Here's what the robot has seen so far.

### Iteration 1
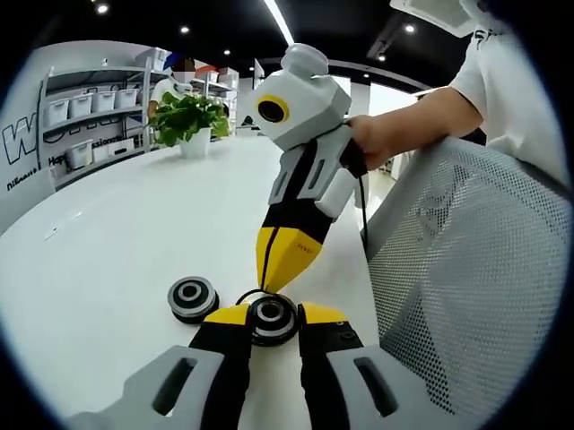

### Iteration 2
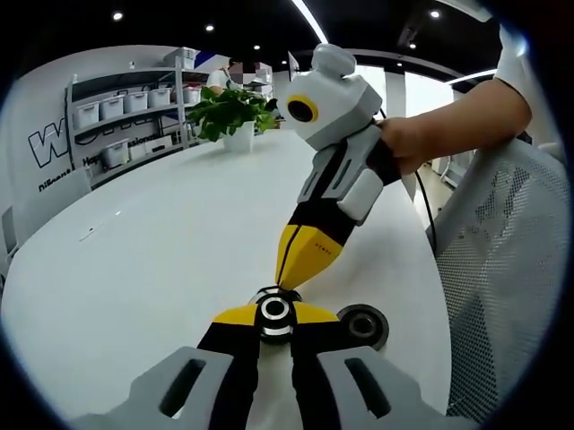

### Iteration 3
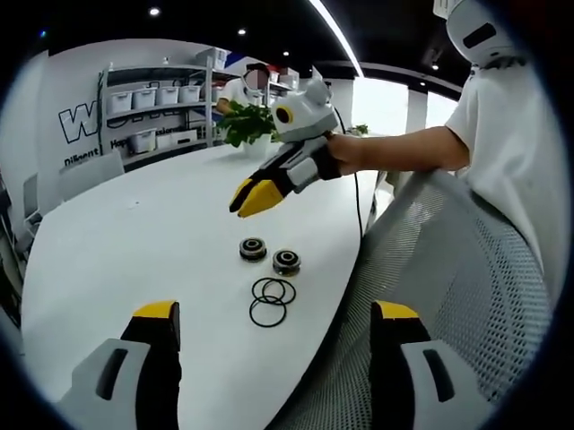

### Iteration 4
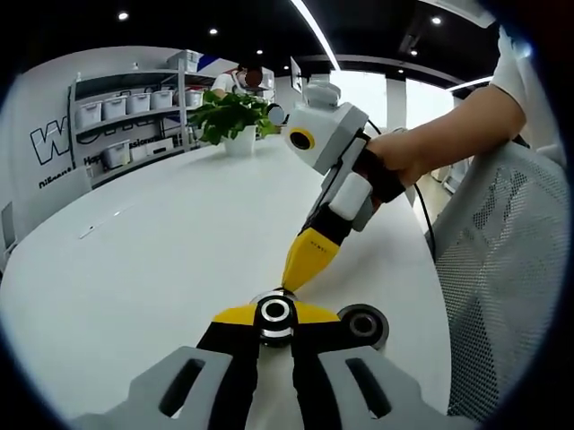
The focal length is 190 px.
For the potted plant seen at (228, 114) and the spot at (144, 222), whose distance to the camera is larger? potted plant seen at (228, 114)
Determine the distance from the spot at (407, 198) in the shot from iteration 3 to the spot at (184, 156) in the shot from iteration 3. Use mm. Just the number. 1180
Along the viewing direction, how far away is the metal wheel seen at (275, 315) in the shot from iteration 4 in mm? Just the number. 125
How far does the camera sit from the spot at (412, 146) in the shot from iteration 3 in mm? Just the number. 242
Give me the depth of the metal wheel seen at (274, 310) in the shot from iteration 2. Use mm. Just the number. 127
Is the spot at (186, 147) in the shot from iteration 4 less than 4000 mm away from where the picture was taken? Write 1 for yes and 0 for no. 1
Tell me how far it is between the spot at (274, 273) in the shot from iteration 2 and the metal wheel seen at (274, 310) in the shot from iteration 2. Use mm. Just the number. 54
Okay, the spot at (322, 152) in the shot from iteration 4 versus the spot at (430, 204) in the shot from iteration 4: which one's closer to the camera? spot at (322, 152) in the shot from iteration 4
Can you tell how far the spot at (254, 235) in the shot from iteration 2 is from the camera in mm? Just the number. 233
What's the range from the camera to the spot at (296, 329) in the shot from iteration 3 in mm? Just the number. 191
